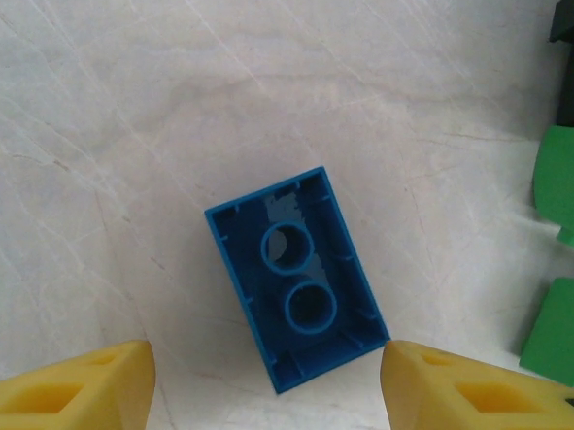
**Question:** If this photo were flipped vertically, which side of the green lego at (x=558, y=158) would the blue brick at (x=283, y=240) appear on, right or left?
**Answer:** left

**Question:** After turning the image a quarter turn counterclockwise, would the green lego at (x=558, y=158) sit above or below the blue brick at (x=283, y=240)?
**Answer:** above

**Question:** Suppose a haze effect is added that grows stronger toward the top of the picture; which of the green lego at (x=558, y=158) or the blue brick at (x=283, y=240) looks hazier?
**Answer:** the green lego

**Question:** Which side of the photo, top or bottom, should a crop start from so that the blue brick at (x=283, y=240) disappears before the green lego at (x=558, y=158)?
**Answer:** bottom

